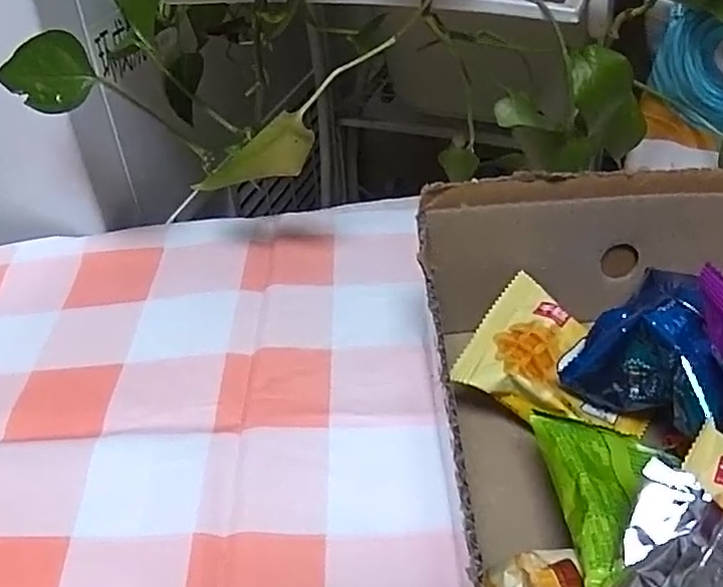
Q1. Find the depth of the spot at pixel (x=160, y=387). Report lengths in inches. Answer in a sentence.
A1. The camera depth at the spot at pixel (x=160, y=387) is 14 inches.

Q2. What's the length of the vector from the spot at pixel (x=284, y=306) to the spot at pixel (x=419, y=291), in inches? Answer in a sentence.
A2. Taking depth into account, the spot at pixel (x=284, y=306) and the spot at pixel (x=419, y=291) are 3 inches apart.

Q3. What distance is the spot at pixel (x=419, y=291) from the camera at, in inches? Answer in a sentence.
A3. The photo places the spot at pixel (x=419, y=291) at a depth of 16 inches.

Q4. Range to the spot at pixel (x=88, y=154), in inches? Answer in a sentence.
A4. In this image, the depth of the spot at pixel (x=88, y=154) is roughly 18 inches.

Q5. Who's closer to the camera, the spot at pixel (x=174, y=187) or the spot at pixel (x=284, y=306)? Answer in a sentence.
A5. Depth-wise, of the spot at pixel (x=174, y=187) and the spot at pixel (x=284, y=306), the nearer is the spot at pixel (x=284, y=306).

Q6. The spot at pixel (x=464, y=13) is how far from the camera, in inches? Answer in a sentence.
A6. Looking through the camera, the spot at pixel (x=464, y=13) is about 14 inches away.

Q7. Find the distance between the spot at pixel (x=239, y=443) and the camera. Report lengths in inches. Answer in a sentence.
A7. Relative to the camera, the spot at pixel (x=239, y=443) sits at a depth of 13 inches.

